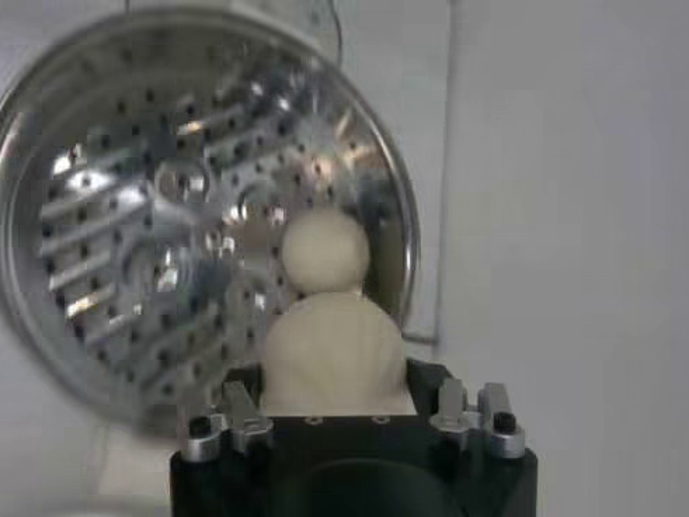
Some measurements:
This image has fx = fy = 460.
Q: Which is more close to camera, the spot at (482, 77) or the spot at (615, 100)?
A: the spot at (615, 100)
Q: Which is more close to camera, the spot at (543, 335) or the spot at (223, 135)?
A: the spot at (223, 135)
Q: Which is more close to camera, the spot at (72, 27) or the spot at (205, 90)?
A: the spot at (205, 90)
Q: If I'm looking through this camera, how far away is the spot at (281, 152), in m?
A: about 0.39 m
Q: Give the 3D distance separating the spot at (281, 152) and the spot at (72, 27). (Unit: m)
A: about 0.32 m
